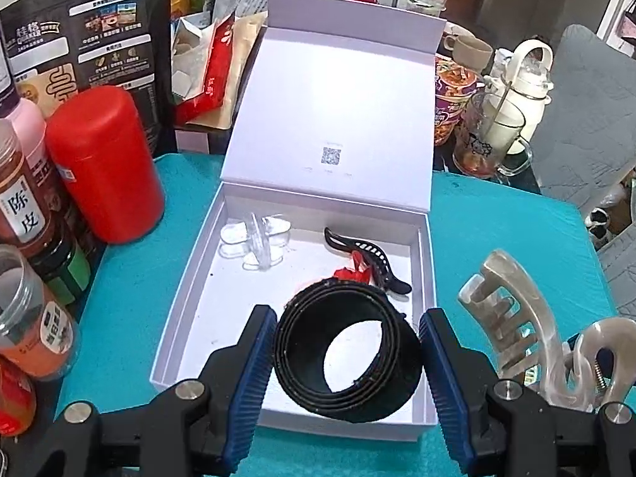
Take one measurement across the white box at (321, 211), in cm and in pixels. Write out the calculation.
Real span: about 22.7 cm
Edge pixels: (221, 179), (430, 246)
Span in the image = sqrt((430 - 221)^2 + (246 - 179)^2) = 219 px
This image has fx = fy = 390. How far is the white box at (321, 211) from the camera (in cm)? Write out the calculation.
Distance = focal length * real span / span in the image = 390 * 22.7 / 219 = 40.4 cm
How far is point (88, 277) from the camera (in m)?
0.343
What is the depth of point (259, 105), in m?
0.417
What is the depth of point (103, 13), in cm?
31.3
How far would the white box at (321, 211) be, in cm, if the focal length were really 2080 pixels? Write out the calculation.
Distance = focal length * real span / span in the image = 2080 * 22.7 / 219 = 215.6 cm
